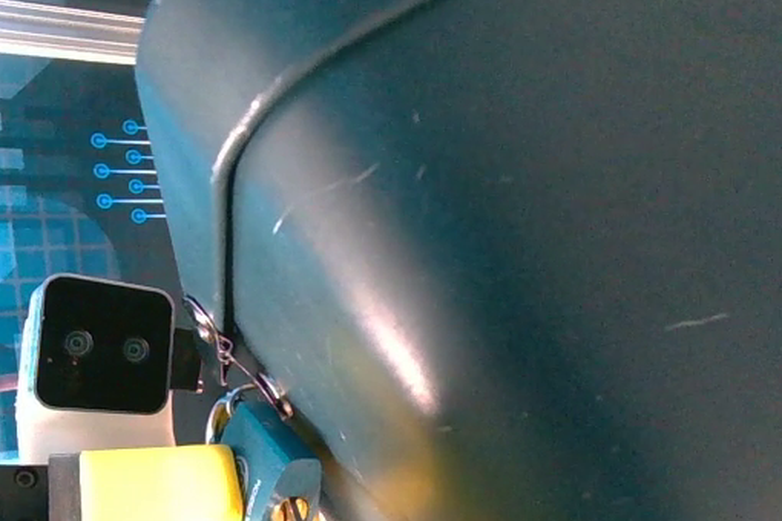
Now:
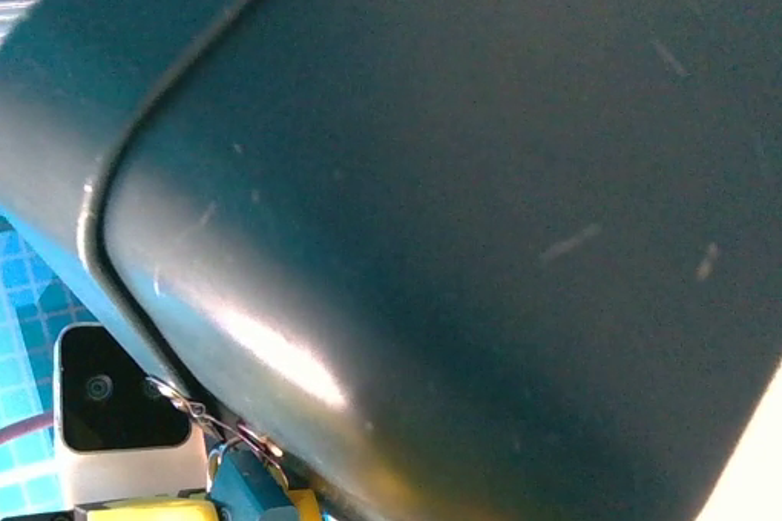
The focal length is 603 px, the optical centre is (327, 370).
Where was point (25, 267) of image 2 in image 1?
out of view
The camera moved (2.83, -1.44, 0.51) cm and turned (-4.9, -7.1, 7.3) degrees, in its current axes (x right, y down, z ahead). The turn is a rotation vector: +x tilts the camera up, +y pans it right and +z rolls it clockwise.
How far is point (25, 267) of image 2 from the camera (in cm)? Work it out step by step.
Match in image 1: out of view, so can't triangulate
Depth ≈ 70.3 cm
